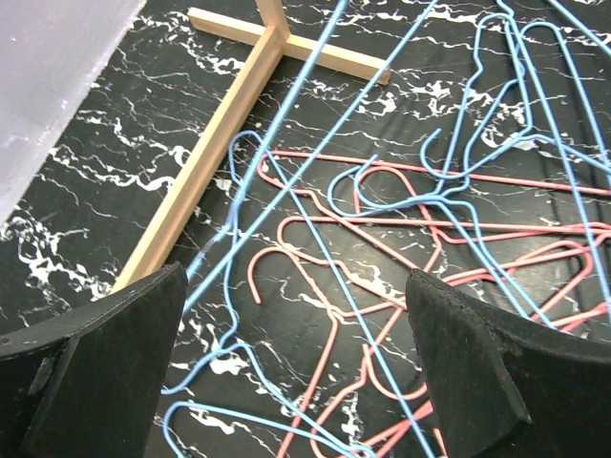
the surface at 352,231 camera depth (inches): 14.8
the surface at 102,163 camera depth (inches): 18.3
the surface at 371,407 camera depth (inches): 12.9
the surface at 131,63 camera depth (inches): 19.7
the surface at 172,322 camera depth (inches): 5.3
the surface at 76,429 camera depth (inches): 3.1
